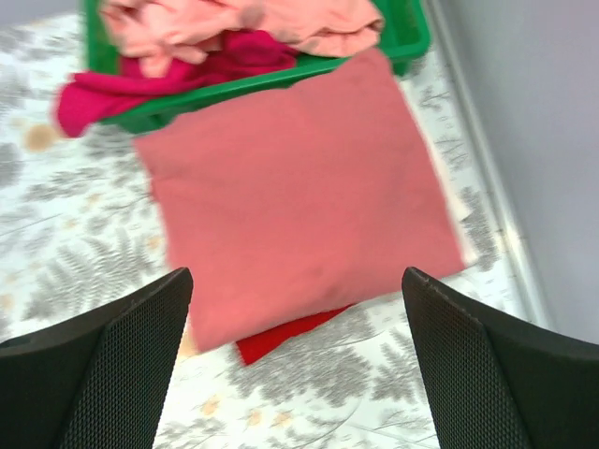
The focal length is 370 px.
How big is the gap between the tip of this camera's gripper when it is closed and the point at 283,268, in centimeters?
15.7

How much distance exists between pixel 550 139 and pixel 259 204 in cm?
26.9

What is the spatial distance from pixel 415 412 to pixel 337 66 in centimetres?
34.8

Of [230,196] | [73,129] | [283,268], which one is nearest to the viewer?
[283,268]

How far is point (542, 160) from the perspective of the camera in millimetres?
346

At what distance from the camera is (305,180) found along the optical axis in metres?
0.321

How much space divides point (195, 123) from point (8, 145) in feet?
0.994

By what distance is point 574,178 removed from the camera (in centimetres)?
31.0

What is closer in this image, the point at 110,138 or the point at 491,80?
the point at 491,80

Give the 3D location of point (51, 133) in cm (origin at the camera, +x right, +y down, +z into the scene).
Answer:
(-31.5, -12.1, 46.0)

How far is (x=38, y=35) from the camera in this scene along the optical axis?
0.497 metres

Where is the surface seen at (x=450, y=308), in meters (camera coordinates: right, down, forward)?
(0.042, 0.022, 0.103)

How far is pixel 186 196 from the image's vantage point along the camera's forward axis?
1.089ft

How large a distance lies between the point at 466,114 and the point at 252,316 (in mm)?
332

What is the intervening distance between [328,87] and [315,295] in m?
0.191

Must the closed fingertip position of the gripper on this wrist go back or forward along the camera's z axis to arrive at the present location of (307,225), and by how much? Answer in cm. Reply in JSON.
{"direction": "forward", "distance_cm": 16.3}

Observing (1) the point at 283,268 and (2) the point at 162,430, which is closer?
(1) the point at 283,268

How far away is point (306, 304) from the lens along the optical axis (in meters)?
0.299

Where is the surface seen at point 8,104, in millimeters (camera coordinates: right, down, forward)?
(-381, -163, 476)

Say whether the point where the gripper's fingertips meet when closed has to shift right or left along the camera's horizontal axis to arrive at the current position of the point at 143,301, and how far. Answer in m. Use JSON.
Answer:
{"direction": "left", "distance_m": 0.043}

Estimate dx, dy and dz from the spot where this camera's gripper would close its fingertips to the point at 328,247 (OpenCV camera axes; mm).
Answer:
(26, -4, 157)

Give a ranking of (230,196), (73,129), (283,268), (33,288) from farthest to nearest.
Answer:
(33,288) → (73,129) → (230,196) → (283,268)

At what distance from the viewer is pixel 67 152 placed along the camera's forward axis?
451 mm

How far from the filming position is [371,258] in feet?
1.015

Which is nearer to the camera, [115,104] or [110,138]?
[115,104]

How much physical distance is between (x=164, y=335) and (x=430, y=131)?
37.6 centimetres

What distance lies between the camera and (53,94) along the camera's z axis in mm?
473
